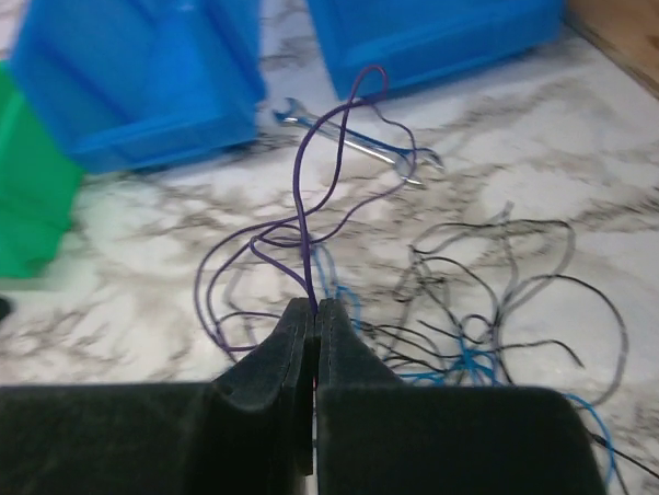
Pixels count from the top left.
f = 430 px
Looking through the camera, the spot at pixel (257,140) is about 36 cm away.
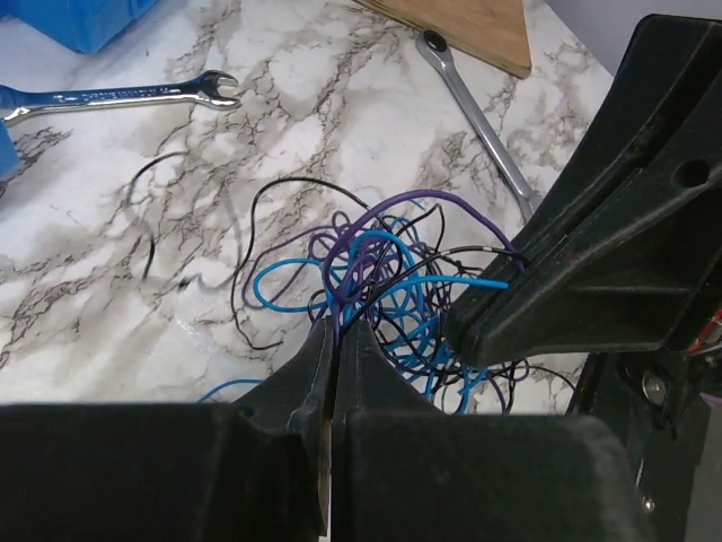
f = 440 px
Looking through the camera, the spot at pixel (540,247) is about 14 cm away.
